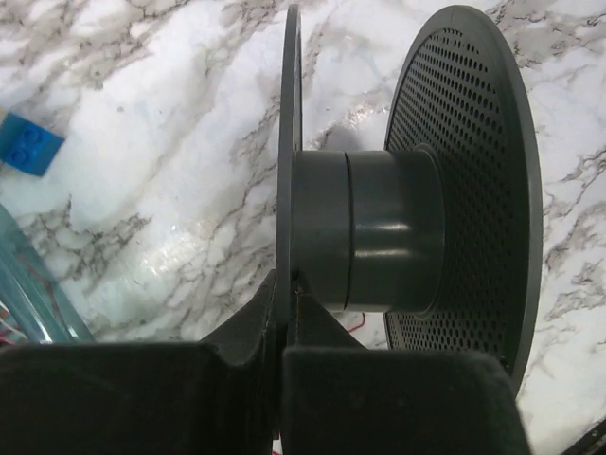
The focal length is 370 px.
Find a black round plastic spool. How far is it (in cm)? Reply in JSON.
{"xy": [421, 227], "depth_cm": 16.2}
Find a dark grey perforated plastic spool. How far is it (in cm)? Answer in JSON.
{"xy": [459, 100], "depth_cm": 14.7}
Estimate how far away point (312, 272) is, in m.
0.166
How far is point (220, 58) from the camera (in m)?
0.276
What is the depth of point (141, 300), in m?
0.278
